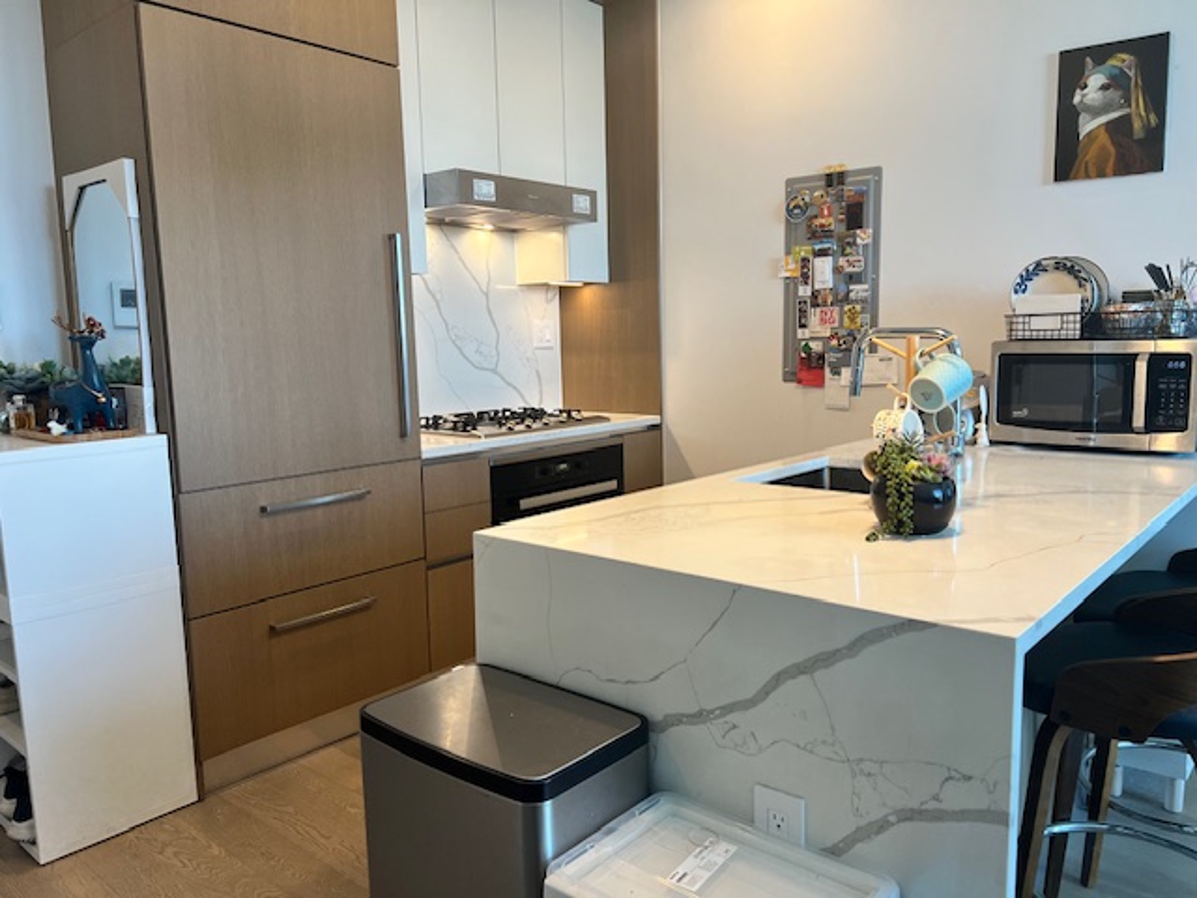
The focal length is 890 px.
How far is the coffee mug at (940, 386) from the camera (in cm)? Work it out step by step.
Edge pixels: (914, 406), (966, 361)
Real size ≈ 14.3 cm
Size in the image = √((966 − 914)² + (406 − 361)²) = 69 px
Depth = focal length × real size / size in the image = 890 × 14.3 / 69 = 184.4 cm
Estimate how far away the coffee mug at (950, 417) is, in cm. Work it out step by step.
Edge pixels: (932, 422), (975, 422)
Real size ≈ 10.0 cm
Size in the image = 975 − 932 = 43 px
Depth = focal length × real size / size in the image = 890 × 10.0 / 43 = 207.0 cm
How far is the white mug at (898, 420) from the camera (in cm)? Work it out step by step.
Edge pixels: (872, 427), (923, 427)
Real size ≈ 10.1 cm
Size in the image = 923 − 872 = 51 px
Depth = focal length × real size / size in the image = 890 × 10.1 / 51 = 176.3 cm
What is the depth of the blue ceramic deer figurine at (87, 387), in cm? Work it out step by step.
Edge pixels: (58, 318), (73, 433)
Real size ≈ 31.6 cm
Size in the image = √((73 − 58)² + (433 − 318)²) = 116 px
Depth = focal length × real size / size in the image = 890 × 31.6 / 116 = 242.4 cm
